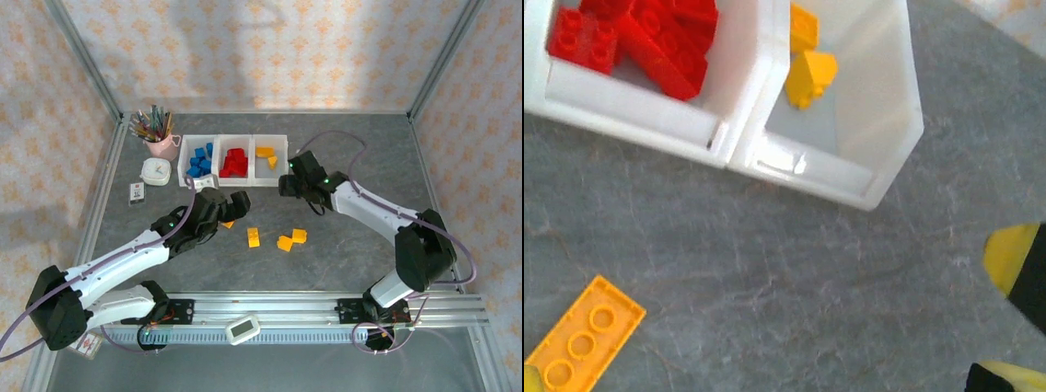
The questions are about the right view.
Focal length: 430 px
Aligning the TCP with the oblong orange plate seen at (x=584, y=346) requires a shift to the left.
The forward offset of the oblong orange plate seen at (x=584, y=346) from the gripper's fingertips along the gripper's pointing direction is 9 centimetres.
